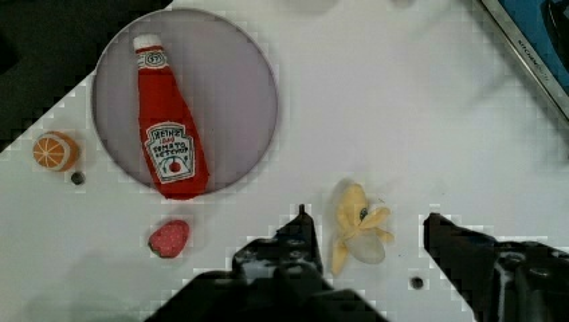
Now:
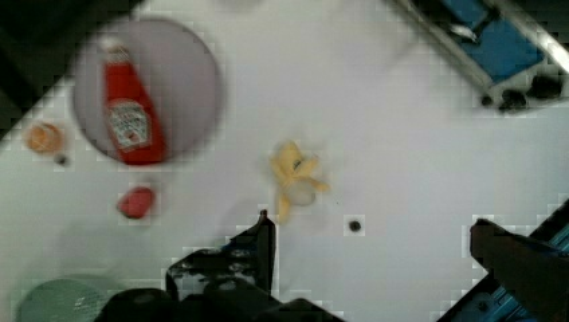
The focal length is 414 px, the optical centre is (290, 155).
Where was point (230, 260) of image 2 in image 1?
on the gripper
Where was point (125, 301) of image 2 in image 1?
on the gripper
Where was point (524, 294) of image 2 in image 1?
on the gripper
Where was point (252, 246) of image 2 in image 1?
on the gripper
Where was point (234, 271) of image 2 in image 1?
on the gripper
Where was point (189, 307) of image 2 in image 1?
on the gripper
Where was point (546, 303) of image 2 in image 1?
on the gripper
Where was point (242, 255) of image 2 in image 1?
on the gripper
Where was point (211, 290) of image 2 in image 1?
on the gripper
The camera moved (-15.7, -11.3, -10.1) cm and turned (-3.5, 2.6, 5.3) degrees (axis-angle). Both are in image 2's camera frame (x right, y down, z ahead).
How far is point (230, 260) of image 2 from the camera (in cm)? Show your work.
In image 1: it moves with the camera, so can't triangulate
Depth ≈ 12.0 cm
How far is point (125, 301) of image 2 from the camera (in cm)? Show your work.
In image 1: it moves with the camera, so can't triangulate
Depth ≈ 9.3 cm
